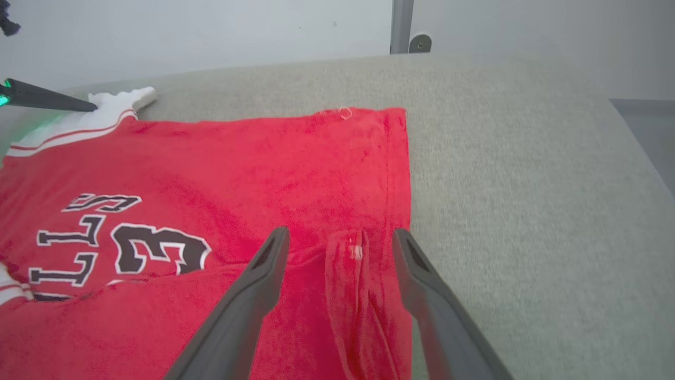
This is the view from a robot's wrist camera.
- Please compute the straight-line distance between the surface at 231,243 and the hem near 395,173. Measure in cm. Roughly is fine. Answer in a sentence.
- The distance from the surface at 231,243 to the hem near 395,173 is 14cm.
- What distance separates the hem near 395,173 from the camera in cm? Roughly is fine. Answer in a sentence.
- The distance from the camera to the hem near 395,173 comes out to 21cm.
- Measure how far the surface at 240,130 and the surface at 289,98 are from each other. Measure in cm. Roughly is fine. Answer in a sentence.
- Measured in 3D, the distance from the surface at 240,130 to the surface at 289,98 is 7cm.
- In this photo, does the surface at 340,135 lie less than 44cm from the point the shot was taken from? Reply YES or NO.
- YES
